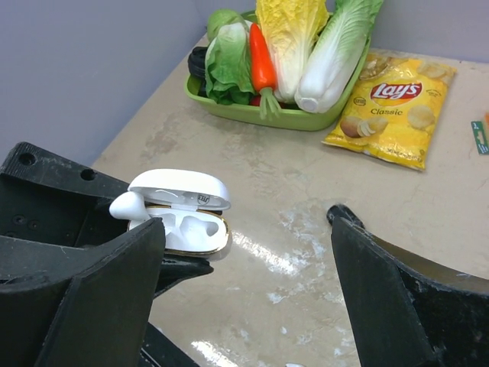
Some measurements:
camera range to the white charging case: 0.152 m
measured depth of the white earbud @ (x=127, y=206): 0.147 m
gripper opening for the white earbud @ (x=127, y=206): 0.016 m
